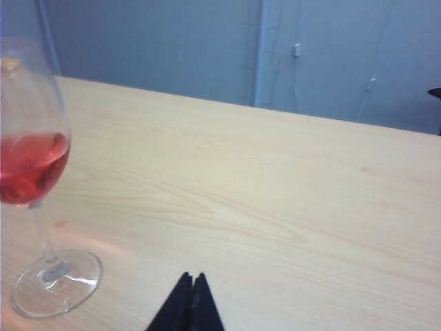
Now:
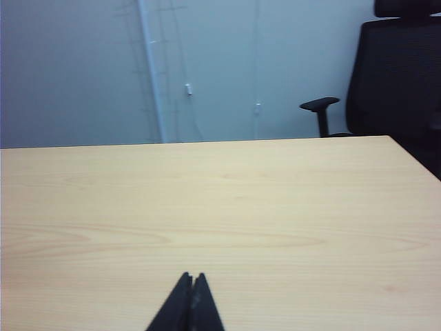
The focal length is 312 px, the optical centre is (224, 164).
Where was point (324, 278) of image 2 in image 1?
out of view
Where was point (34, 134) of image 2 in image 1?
[137, 73]
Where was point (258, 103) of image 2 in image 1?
[372, 80]
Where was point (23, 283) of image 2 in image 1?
[146, 248]
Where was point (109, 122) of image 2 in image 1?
[207, 73]
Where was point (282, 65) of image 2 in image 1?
[415, 38]
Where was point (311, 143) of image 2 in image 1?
out of view
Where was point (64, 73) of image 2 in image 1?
[174, 15]
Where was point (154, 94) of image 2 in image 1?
[259, 50]
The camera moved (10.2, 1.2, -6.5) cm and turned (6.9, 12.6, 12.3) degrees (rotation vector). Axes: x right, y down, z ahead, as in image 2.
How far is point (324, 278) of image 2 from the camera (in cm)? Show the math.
Same point in image 1: out of view, so can't triangulate
Depth by eye ≈ 32.4 cm
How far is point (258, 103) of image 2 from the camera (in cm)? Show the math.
Same point in image 1: (372, 80)
Lens distortion: small
Corrected for the turn = (372, 80) rotated by (-6.9, -12.6, -12.3) degrees = (277, 104)
Shift in x = 277 - 258 = 19 px
Pixels from centre = 277 - 224 = 53 px
Depth = (focal length × move right - pixels from centre × move ahead) / shift = (312 × 10.2 - 53 × (-6.5)) / 19 = (3182.4 - (-344.5)) / 19 = 3526.9 / 19 = 185.6 cm
